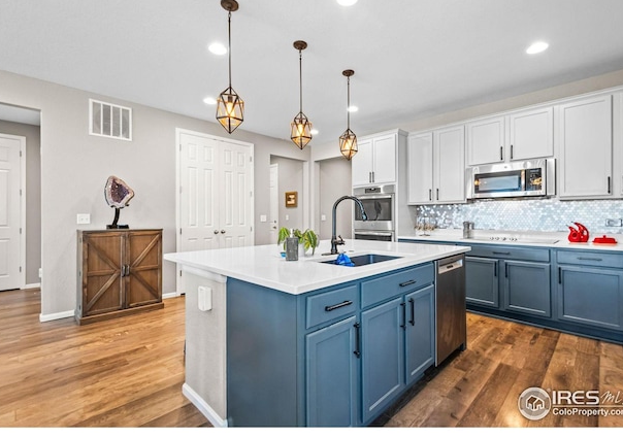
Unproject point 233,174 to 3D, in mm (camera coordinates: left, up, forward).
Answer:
(1265, 719, 5268)

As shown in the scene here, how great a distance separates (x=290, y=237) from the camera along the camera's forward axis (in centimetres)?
201

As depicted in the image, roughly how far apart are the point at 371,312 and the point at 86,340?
9.35 feet

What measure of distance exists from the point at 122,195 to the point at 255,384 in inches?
124

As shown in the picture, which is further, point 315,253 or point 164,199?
point 164,199

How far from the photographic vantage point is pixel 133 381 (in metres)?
2.28

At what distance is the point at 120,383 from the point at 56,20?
276 cm

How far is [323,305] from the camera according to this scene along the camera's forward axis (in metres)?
1.46

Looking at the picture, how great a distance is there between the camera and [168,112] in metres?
4.56

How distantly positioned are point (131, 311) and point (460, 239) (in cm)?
402

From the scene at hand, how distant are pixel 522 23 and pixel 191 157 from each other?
415 centimetres

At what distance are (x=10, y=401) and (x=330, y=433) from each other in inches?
88.9

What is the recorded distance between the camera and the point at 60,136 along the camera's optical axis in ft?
12.1

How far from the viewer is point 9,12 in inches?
95.4

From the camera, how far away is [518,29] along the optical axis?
102 inches

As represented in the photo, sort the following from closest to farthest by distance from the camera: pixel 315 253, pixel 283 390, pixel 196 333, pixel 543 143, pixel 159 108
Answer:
1. pixel 283 390
2. pixel 196 333
3. pixel 315 253
4. pixel 543 143
5. pixel 159 108

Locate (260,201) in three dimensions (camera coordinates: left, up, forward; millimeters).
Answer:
(896, 306, 5685)

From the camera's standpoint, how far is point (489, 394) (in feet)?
6.79

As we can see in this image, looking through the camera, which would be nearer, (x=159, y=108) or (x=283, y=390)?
(x=283, y=390)

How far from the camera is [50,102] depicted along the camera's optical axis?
3611 mm

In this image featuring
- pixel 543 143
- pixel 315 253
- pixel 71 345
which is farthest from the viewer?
pixel 543 143

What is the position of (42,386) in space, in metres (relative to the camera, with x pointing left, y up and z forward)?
(1.83, -1.15, 2.22)

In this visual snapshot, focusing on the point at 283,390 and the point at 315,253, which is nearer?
the point at 283,390
